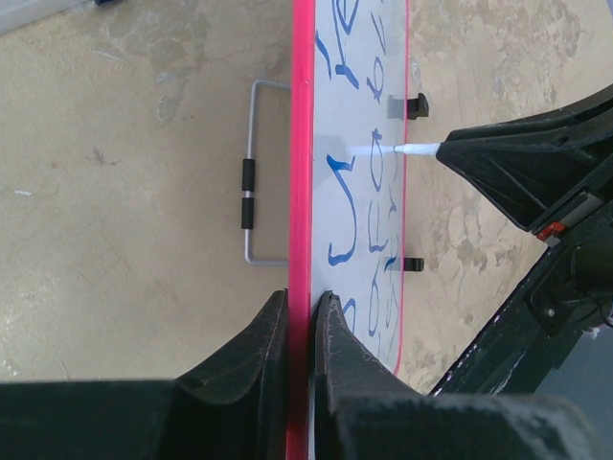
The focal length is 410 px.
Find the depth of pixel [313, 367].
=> 115mm
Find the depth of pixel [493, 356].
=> 455mm
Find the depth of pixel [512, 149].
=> 241mm
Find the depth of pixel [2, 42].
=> 281mm
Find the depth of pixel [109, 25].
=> 305mm
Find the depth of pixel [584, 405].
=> 518mm
